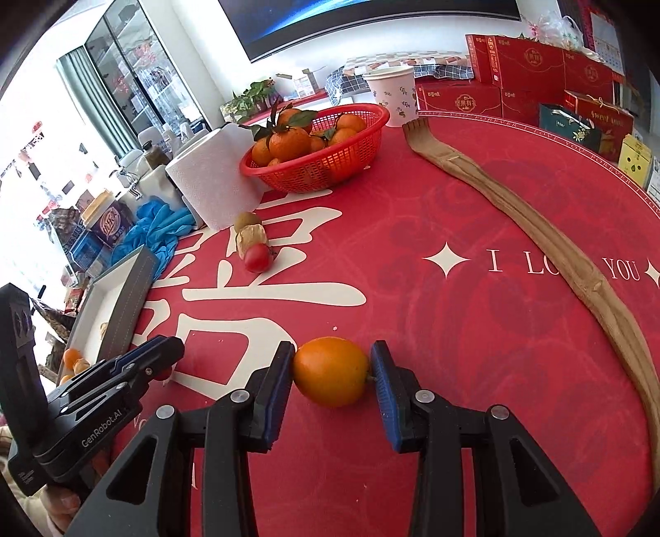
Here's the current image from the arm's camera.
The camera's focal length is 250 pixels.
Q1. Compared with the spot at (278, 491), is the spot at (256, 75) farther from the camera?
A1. yes

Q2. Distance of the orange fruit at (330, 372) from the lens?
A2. 9.6 centimetres

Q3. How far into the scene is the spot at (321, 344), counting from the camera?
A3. 10.4 centimetres

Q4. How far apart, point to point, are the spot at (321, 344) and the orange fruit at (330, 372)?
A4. 1.3 centimetres

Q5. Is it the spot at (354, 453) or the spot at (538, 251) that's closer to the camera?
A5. the spot at (354, 453)

